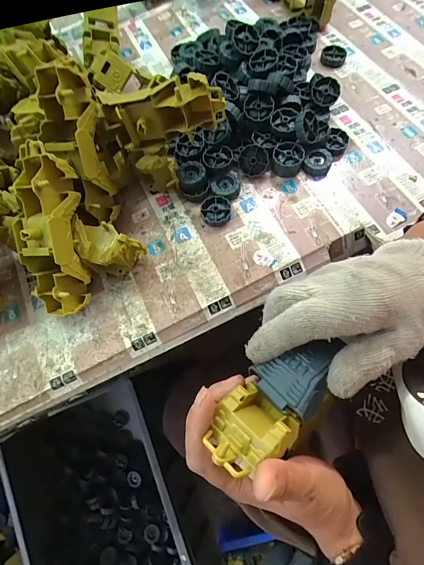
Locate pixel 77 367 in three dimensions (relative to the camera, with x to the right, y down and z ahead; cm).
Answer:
(-14.8, 9.4, 34.7)

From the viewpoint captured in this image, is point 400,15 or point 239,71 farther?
point 400,15

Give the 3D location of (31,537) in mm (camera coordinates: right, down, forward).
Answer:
(-385, 543, 667)

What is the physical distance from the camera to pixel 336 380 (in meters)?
0.218

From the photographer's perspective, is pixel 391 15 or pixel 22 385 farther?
pixel 391 15

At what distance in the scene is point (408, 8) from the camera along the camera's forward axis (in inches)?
20.02

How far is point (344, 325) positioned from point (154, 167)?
28.7cm

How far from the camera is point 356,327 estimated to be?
218mm

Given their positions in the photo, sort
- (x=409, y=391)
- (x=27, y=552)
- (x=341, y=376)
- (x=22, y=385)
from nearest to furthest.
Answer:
(x=341, y=376), (x=409, y=391), (x=22, y=385), (x=27, y=552)

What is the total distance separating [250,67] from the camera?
0.420m

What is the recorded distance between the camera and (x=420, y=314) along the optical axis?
22.3 centimetres

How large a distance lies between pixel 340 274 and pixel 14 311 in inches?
14.47

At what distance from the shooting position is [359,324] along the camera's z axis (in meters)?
0.216

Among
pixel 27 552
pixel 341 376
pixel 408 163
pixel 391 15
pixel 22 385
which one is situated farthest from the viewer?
pixel 27 552

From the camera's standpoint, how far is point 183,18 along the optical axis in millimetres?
545

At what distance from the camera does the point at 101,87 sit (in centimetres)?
44.8

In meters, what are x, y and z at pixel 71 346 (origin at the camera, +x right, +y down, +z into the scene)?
(-0.159, 0.073, 0.355)

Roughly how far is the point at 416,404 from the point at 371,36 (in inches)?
21.67

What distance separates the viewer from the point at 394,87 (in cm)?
46.0

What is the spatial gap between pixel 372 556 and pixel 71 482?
2.410ft

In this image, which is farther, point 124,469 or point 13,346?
point 124,469

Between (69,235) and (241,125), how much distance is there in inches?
10.33

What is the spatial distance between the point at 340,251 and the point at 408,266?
15.3 cm
